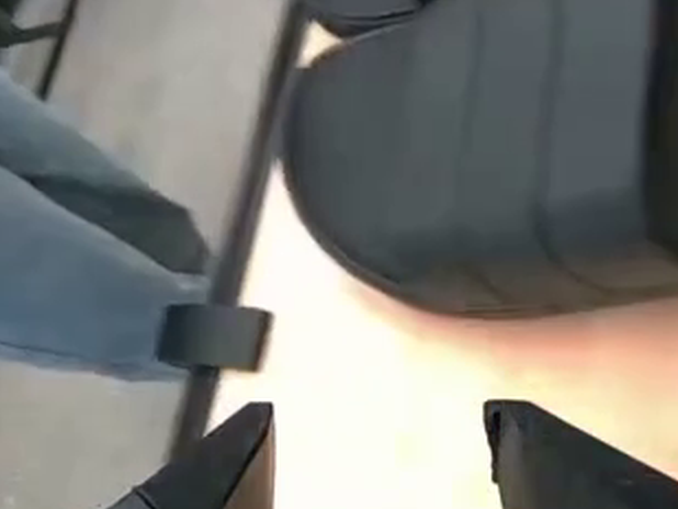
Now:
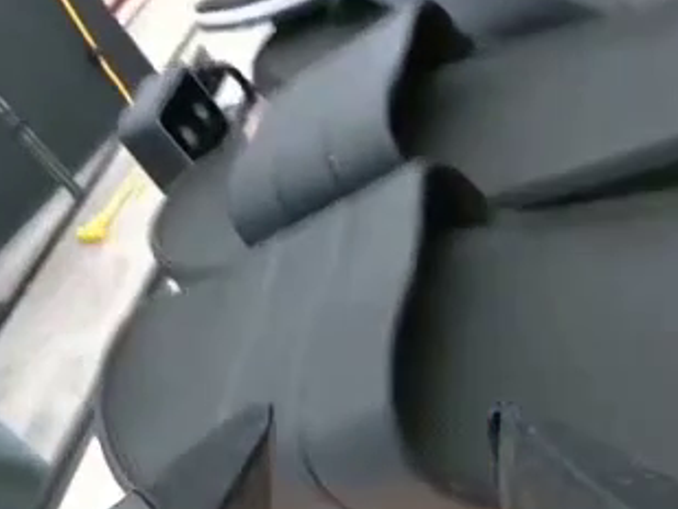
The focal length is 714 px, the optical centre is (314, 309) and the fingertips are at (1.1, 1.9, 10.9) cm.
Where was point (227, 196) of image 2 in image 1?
out of view
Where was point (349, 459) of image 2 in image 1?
[589, 236]
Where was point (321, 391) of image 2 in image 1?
[560, 168]
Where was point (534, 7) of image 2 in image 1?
out of view
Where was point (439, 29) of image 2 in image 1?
out of view
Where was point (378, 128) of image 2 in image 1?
out of view
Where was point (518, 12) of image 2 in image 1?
out of view
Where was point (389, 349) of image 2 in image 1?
[631, 127]
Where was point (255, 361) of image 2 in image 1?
[473, 134]
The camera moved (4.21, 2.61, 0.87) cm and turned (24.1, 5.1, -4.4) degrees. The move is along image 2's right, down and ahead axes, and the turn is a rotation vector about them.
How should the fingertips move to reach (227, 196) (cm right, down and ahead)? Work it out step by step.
Match in image 1: out of view, so can't triangulate
Estimated depth ≈ 29.6 cm
Right of the camera = (x - centre x) × depth / focal length = (227 - 314) × 29.6 / 714 = -3.6 cm
Down from the camera = (y - centre y) × depth / focal length = (196 - 309) × 29.6 / 714 = -4.7 cm
Offset = (right, down, depth) - fingertips = (-3.6, -4.7, 29.6) - (1.1, 1.9, 10.9) = (-4.7, -6.6, 18.7) cm
Would the fingertips close on that exact spot? no
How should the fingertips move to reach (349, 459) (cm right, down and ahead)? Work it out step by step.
Match in image 1: (589, 236)
Lens distortion: small
With the camera's turn undone = (589, 236) rotated by (-24.1, -5.1, 4.4) degrees = (523, 562)
Parallax in x = 523 - 349 = 174 px
Pixels from centre = 523 - 314 = 209 px
Depth = (focal length × move right - pixels from centre × move ahead) / parallax = (714 × 4.21 - 209 × 0.87) / 174 = (3005.94 - 181.83) / 174 = 2824.11 / 174 = 16.2 cm
Right of the camera = (x - centre x) × depth / focal length = (349 - 314) × 16.2 / 714 = 0.8 cm
Down from the camera = (y - centre y) × depth / focal length = (459 - 309) × 16.2 / 714 = 3.4 cm
Offset = (right, down, depth) - fingertips = (0.8, 3.4, 16.2) - (1.1, 1.9, 10.9) = (-0.3, 1.5, 5.3) cm
Would the fingertips close on that exact spot? no
